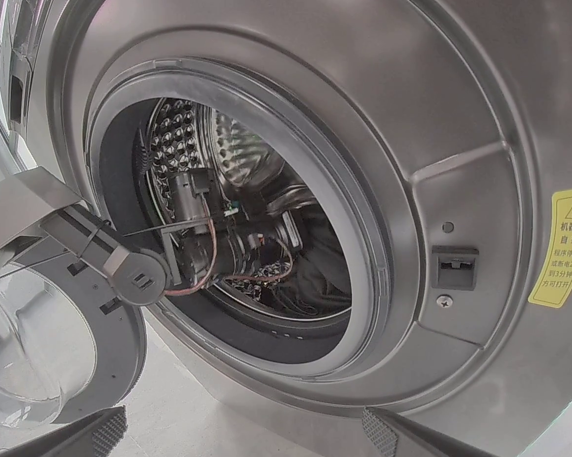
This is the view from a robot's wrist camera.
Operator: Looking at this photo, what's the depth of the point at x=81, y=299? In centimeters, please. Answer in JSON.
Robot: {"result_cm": 28.2}
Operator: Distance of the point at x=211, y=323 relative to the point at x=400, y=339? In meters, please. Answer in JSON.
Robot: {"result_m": 0.257}
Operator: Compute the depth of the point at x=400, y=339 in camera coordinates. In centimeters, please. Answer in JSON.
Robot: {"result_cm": 15.1}
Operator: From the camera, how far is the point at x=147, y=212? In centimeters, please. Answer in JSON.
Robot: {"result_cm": 32.3}
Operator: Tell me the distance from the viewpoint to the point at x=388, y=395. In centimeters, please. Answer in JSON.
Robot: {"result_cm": 18.4}
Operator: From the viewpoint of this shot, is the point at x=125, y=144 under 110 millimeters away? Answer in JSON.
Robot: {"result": false}
